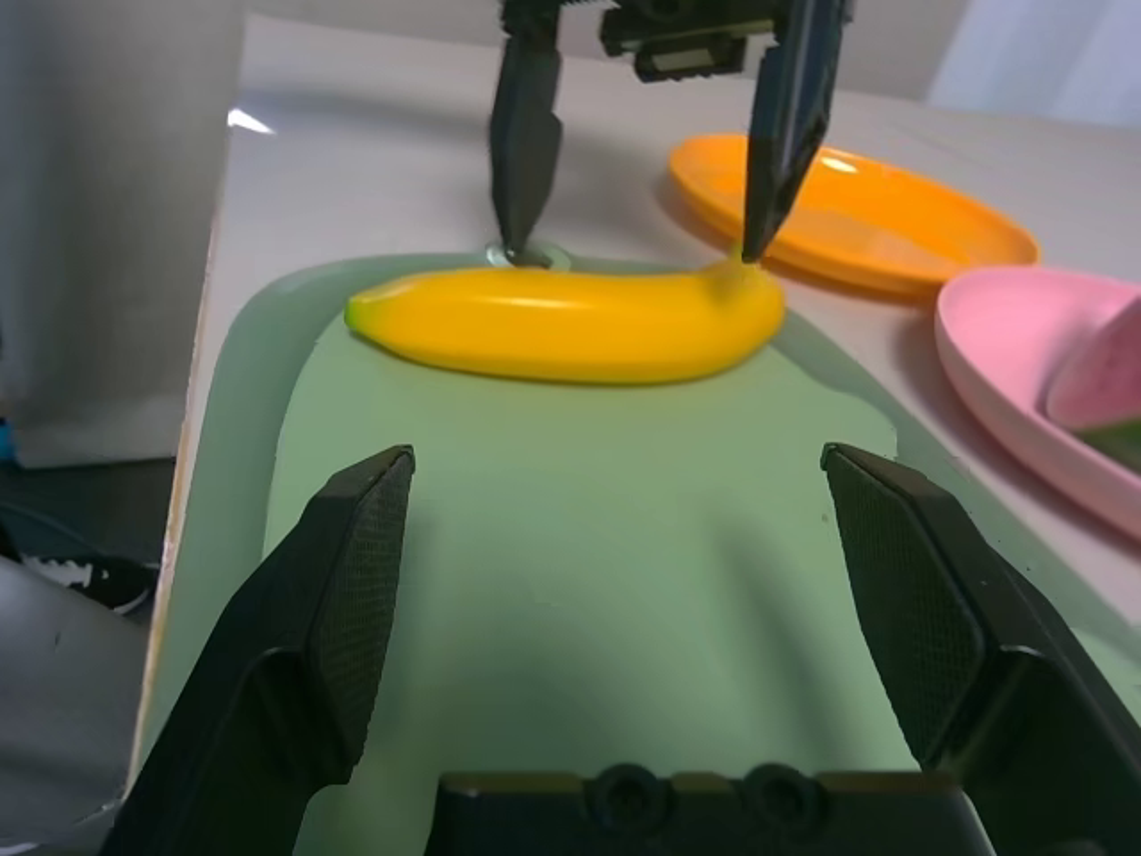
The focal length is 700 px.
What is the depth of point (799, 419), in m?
0.217
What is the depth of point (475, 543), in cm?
15.9
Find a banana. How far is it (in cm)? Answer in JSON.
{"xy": [505, 321], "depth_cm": 20.8}
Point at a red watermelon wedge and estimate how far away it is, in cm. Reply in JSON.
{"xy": [1083, 402], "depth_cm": 22.0}
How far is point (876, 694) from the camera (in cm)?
14.5
